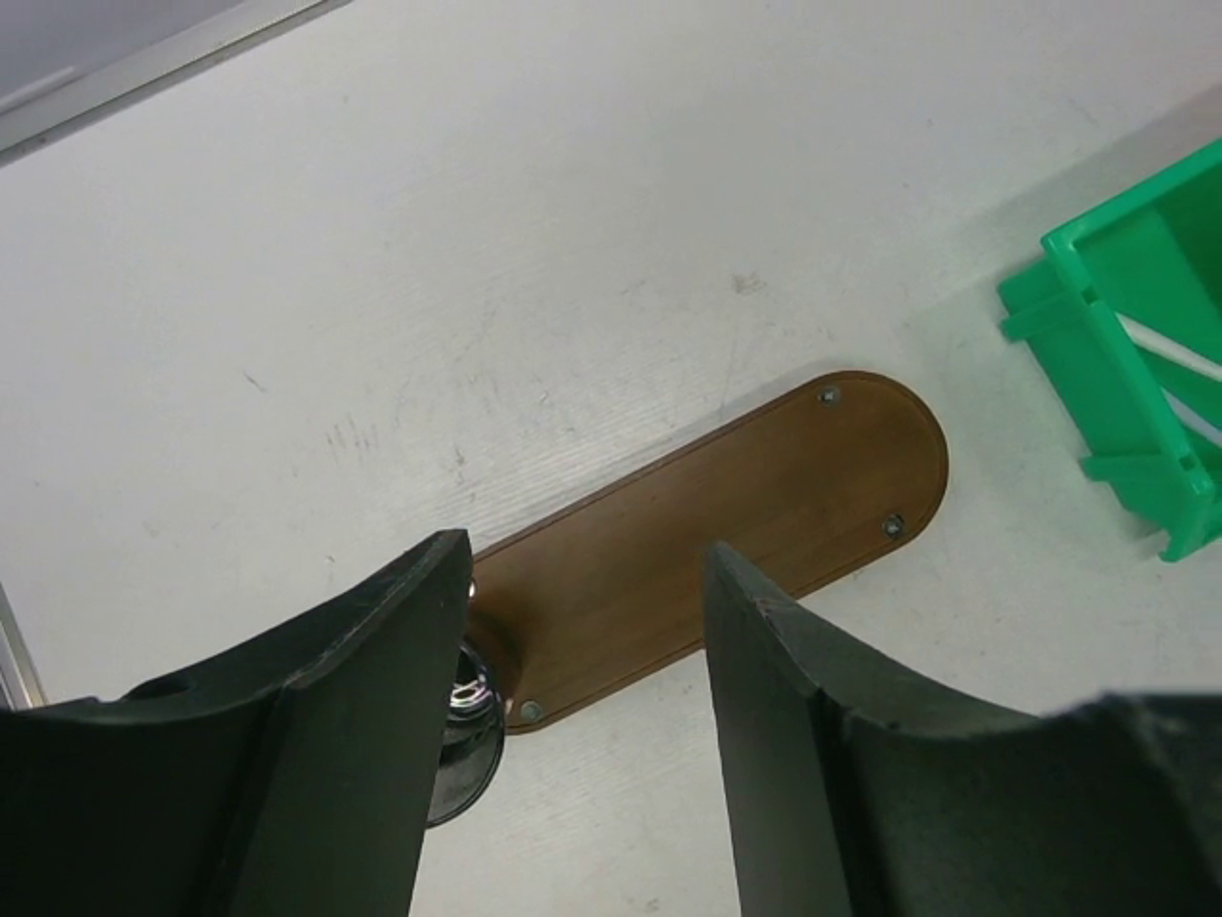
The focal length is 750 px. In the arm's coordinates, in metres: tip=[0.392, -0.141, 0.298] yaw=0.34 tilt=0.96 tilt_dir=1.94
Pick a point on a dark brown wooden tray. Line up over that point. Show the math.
Dark brown wooden tray: at (825, 478)
Where the gripper would land: (623, 534)
Error right in the image ≈ 0.107 m
Error up in the image ≈ 0.030 m
Image right, in the arm's axes = (cos(yaw), sin(yaw)) = (cos(0.34), sin(0.34)) = (0.943, 0.333)
Image up, in the arm's axes = (-sin(yaw), cos(yaw)) = (-0.333, 0.943)
Move = error right × image right + error up × image up = 0.107 × (0.943, 0.333) + 0.030 × (-0.333, 0.943) = (0.091, 0.064) m
New position = tip + move = (0.392, -0.141) + (0.091, 0.064) = (0.483, -0.077) m
Distance to move = √(0.091² + 0.064²) = 0.111 m
Lined up before the move (within 0.02 m)? 0.111 ≥ 0.02, so no
